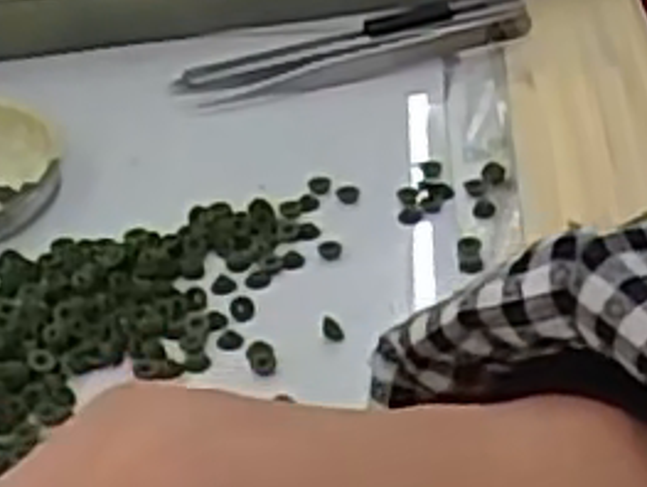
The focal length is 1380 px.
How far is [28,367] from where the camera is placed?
0.369m

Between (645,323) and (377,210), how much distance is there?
23.0 cm

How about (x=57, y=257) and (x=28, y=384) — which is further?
(x=57, y=257)

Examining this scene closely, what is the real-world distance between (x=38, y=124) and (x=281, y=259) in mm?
109

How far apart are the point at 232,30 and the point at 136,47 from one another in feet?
0.120

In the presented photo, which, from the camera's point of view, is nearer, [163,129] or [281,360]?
[281,360]

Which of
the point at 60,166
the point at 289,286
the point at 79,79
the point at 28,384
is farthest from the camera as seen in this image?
the point at 79,79

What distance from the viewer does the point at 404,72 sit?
1.621 ft

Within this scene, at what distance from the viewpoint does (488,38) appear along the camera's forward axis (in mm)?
500

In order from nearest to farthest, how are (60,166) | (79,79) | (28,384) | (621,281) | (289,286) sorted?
(621,281)
(28,384)
(289,286)
(60,166)
(79,79)

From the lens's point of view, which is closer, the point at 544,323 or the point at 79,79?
the point at 544,323

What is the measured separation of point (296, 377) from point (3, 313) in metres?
0.085

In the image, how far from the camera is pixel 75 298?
0.390 meters

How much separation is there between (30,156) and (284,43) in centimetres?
11.1

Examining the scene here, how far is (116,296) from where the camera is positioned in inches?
15.38

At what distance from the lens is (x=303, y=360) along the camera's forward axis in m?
0.373

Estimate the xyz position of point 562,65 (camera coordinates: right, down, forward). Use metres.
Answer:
(0.083, -0.062, 0.480)

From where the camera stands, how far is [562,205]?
16.50 inches

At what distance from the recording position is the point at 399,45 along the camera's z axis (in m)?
0.498

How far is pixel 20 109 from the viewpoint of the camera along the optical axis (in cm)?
47.3

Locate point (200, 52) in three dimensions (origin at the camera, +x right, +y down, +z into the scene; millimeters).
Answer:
(-44, -69, 508)

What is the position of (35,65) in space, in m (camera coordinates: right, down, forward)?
(-0.103, -0.063, 0.509)
